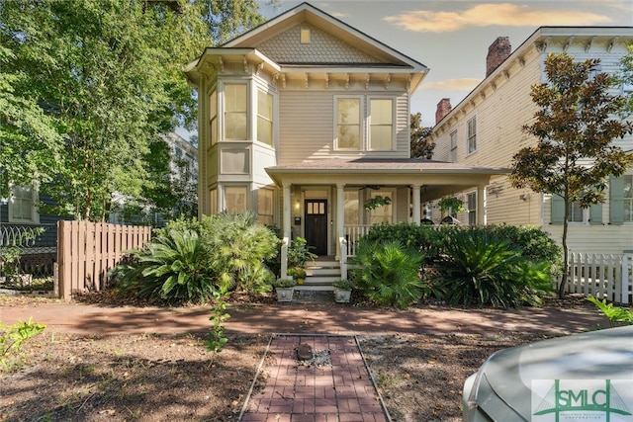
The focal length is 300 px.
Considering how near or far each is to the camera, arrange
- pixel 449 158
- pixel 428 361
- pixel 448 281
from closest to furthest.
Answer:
1. pixel 428 361
2. pixel 448 281
3. pixel 449 158

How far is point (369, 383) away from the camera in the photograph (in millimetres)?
3324

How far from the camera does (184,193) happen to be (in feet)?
51.6

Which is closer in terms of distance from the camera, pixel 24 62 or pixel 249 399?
pixel 249 399

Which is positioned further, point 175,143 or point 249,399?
point 175,143

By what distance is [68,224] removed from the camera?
22.5 ft

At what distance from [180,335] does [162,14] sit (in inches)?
630

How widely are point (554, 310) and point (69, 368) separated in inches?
336

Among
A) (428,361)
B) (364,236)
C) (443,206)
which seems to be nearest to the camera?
(428,361)

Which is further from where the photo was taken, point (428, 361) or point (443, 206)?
point (443, 206)

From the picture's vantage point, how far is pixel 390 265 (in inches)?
269

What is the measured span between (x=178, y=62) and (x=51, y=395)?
1551cm

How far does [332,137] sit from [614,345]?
10.3 meters

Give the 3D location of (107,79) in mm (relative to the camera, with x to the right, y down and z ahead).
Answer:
(-6178, -3885, 8953)

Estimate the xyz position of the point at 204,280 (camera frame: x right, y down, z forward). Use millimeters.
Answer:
(-2589, 1597, 6992)

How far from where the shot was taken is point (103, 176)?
9.32 m

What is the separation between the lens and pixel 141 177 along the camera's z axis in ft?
36.4

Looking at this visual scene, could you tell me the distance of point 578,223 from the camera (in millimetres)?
11070

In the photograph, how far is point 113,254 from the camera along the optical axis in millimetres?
8023

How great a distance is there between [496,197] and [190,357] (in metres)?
14.1

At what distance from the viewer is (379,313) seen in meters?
6.24

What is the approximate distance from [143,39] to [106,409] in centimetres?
1029

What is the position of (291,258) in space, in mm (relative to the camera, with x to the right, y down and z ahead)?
(-707, 1331, 8500)
